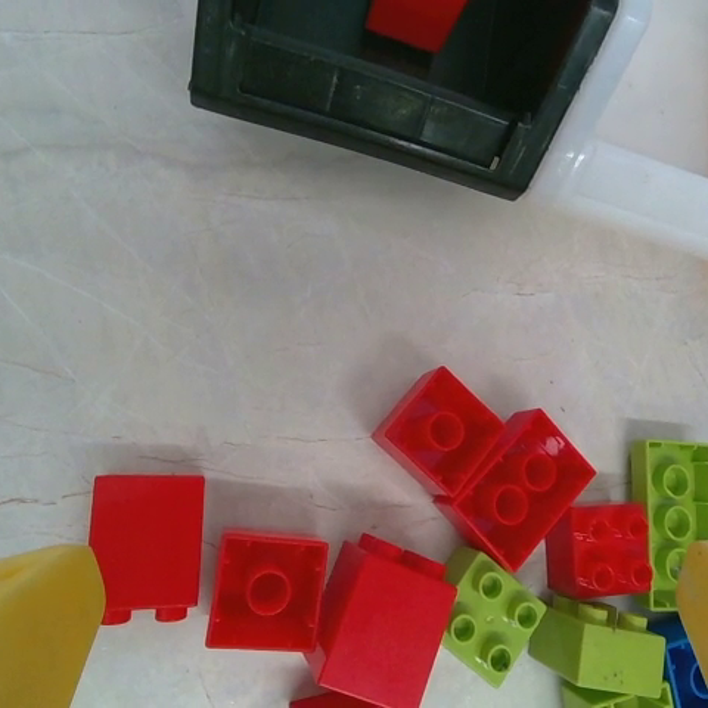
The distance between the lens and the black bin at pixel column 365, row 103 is 190mm.
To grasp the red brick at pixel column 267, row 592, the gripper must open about 31mm.
